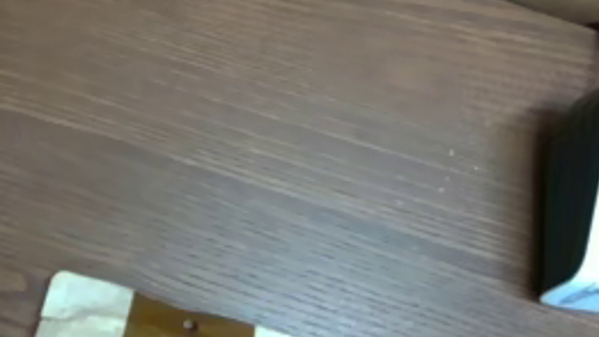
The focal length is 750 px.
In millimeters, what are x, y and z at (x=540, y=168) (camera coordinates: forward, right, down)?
(471, 139, 0)

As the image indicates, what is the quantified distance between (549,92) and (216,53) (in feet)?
0.667

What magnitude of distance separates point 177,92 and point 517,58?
0.210 metres

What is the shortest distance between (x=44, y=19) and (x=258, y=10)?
12.8cm

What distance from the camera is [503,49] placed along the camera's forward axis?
1.594 feet

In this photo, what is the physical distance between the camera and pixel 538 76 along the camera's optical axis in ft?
1.595

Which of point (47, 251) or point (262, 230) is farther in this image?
point (262, 230)

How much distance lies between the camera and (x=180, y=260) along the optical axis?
0.408 m

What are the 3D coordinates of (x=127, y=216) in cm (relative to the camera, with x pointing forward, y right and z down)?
(40.7, -9.6, 2.7)

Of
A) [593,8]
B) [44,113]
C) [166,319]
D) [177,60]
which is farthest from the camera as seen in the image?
[593,8]

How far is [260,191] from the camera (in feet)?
1.405

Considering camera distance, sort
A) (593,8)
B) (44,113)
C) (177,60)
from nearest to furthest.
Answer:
(44,113) < (177,60) < (593,8)

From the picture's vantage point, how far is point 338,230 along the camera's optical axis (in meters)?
0.433

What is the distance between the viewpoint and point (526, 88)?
18.99 inches

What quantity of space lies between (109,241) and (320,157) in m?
0.131

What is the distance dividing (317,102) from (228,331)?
0.146 meters

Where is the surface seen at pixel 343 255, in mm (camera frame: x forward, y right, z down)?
(430, 23, 49)

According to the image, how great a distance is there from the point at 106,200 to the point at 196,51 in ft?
0.341

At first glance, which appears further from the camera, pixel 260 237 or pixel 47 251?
pixel 260 237

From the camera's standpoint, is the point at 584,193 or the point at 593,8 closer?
the point at 584,193

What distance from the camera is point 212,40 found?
1.458 feet

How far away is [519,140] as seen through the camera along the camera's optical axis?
47.2 cm

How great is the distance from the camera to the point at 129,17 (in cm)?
43.6
